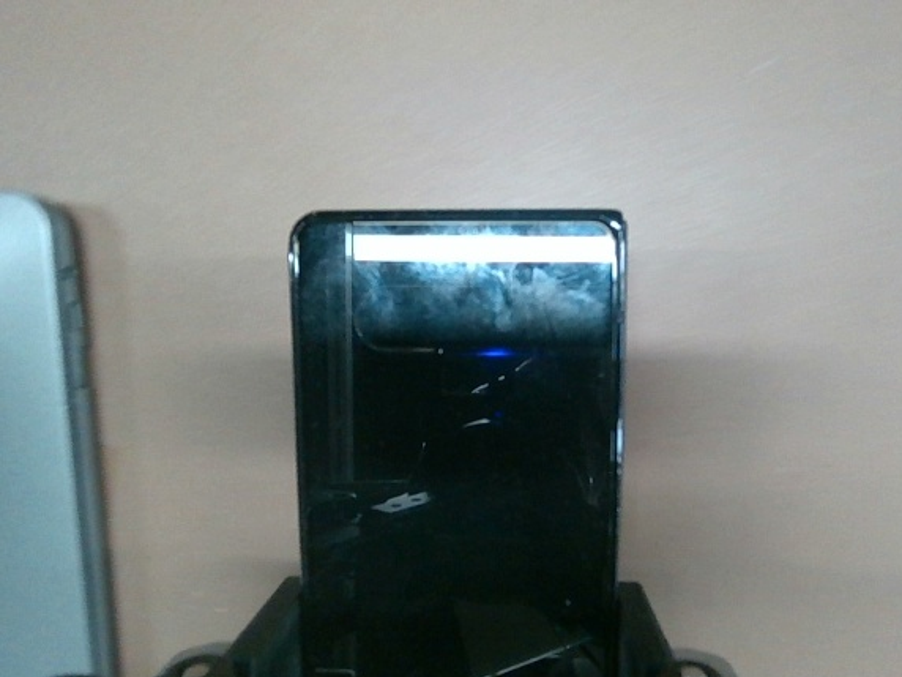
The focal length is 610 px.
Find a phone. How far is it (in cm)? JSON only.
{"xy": [461, 332], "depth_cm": 12.1}
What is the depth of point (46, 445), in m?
0.173
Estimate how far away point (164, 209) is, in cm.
16.6
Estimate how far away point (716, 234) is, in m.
0.157
